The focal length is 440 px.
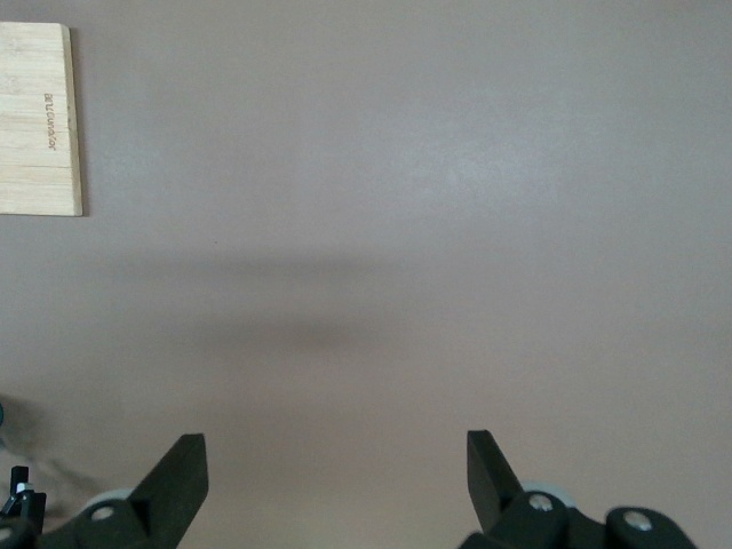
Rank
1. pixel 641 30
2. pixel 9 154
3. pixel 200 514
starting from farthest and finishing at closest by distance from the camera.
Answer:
pixel 200 514
pixel 9 154
pixel 641 30

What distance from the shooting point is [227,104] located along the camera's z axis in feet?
1.852

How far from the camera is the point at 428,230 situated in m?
0.575

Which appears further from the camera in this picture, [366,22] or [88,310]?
[88,310]

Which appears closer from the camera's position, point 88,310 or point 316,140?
point 316,140

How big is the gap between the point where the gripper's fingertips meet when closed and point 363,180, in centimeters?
44.5

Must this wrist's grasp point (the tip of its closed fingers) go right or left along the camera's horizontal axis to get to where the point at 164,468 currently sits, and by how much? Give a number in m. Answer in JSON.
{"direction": "left", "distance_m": 0.047}

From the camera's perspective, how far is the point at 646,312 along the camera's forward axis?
57.5 centimetres

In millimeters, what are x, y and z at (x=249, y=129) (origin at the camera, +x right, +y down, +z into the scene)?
(-153, -189, 568)

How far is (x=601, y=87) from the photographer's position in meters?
0.532

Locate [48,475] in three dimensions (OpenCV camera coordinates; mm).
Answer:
(-493, 306, 675)

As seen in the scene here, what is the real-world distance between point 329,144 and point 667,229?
441 mm

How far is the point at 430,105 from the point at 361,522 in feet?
1.948

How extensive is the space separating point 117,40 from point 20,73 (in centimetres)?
12.7

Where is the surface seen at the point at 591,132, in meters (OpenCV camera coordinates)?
(0.275, -0.178, 0.541)

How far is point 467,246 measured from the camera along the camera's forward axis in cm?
57.6

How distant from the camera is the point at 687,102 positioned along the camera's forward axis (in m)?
0.528

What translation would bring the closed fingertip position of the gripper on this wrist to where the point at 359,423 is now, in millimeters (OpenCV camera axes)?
(-2, 150, 464)

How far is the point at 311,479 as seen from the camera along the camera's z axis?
647 millimetres

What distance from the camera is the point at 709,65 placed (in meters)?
0.520

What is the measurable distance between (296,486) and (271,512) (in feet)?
0.200

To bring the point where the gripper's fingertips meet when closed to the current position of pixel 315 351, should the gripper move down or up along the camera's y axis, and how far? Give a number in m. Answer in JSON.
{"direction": "down", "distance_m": 0.045}

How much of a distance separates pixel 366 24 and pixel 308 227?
0.259 m

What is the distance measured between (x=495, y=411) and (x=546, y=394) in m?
0.072

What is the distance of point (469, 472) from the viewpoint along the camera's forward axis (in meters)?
0.147

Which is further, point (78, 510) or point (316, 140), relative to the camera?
point (78, 510)

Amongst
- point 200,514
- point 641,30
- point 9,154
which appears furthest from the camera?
point 200,514
